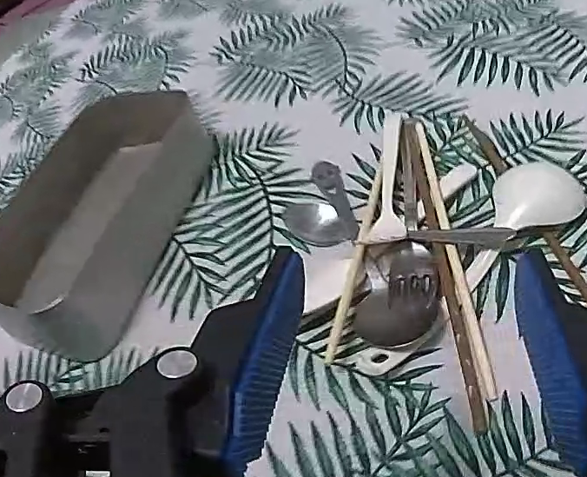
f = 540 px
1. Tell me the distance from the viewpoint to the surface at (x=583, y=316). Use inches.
3.4
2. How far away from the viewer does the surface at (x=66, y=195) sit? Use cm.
42.4
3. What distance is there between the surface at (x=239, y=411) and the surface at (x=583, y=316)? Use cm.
6.2
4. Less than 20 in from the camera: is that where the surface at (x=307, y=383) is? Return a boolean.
True
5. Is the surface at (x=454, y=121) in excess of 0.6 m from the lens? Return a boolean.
False
